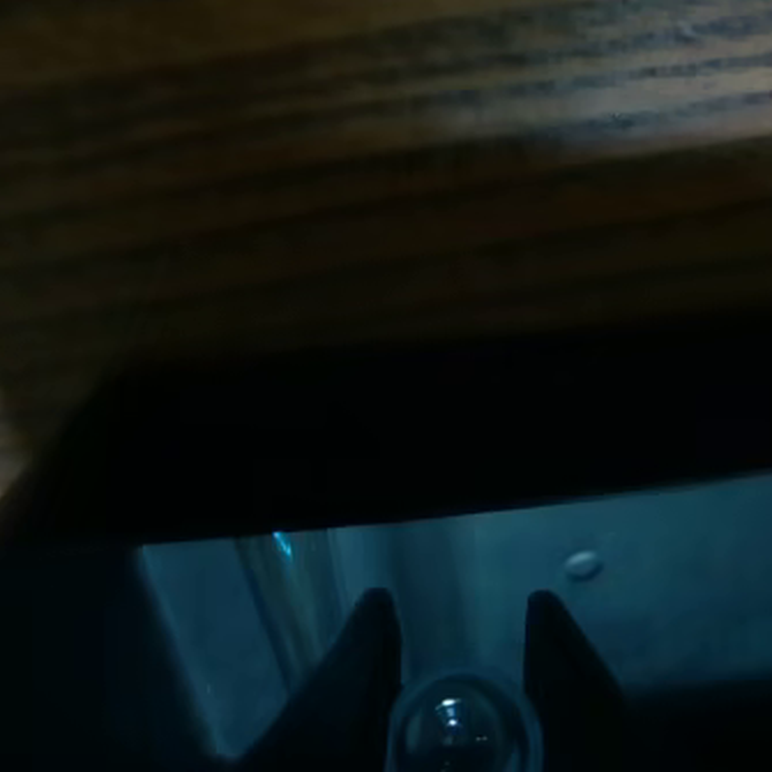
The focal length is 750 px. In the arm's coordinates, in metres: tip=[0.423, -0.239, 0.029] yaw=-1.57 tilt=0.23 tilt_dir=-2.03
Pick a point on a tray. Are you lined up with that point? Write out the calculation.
Tray: pixel (750, 565)
Where the gripper would land: (424, 453)
Error right in the image ≈ 0.069 m
Error up in the image ≈ -0.039 m
Image right, in the arm's axes = (cos(yaw), sin(yaw)) = (cos(-1.57), sin(-1.57)) = (0.001, -1.000)
Image up, in the arm's axes = (-sin(yaw), cos(yaw)) = (1.000, 0.001)
Move = error right * image right + error up * image up = 0.069 * (0.001, -1.000) + (-0.039) * (1.000, 0.001) = (-0.039, -0.069) m
New position = tip + move = (0.423, -0.239) + (-0.039, -0.069) = (0.384, -0.308) m
Distance to move = sqrt((-0.039)^2 + (-0.069)^2) = 0.079 m
Lined up (within 0.02 m)? 0.079 >= 0.02, so no
